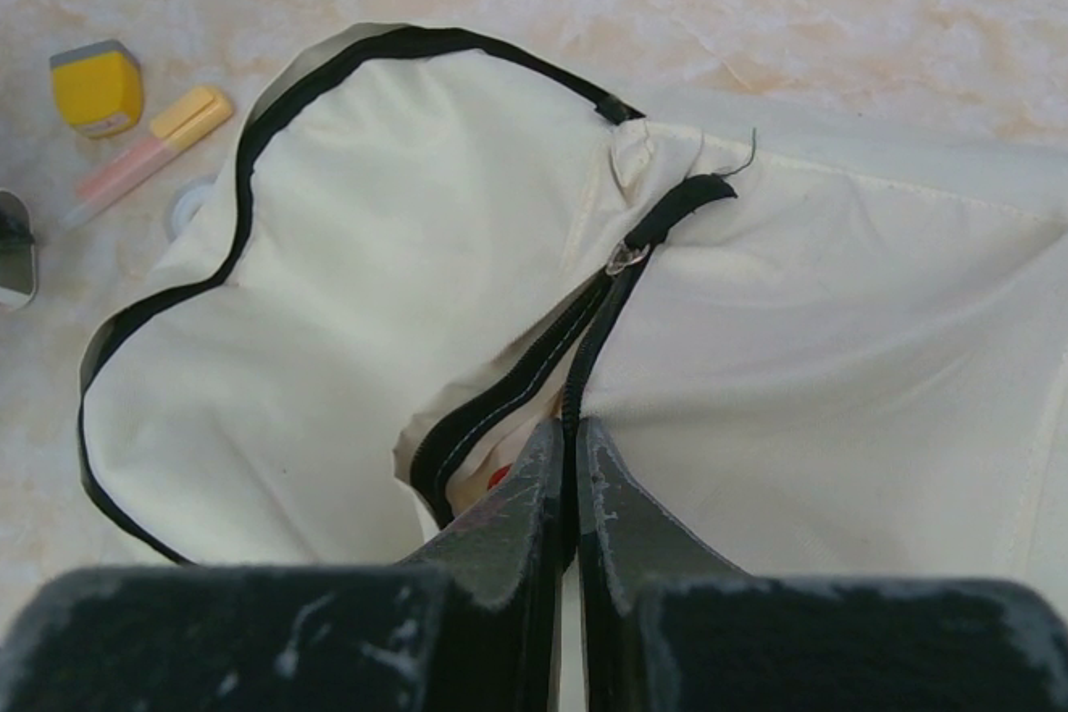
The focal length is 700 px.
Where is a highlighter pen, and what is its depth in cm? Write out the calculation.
Pixel: (200, 112)
Edge pixels: (66, 213), (222, 94)
Size in pixels = √((222 − 66)² + (213 − 94)²) = 196 px
Actual size ≈ 11.8 cm
Depth = focal length × actual size / size in pixels = 700 × 11.8 / 196 = 42.1 cm
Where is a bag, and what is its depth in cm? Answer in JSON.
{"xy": [851, 314], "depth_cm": 25.1}
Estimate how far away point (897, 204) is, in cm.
25.5
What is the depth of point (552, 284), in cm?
27.4
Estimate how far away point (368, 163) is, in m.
0.316
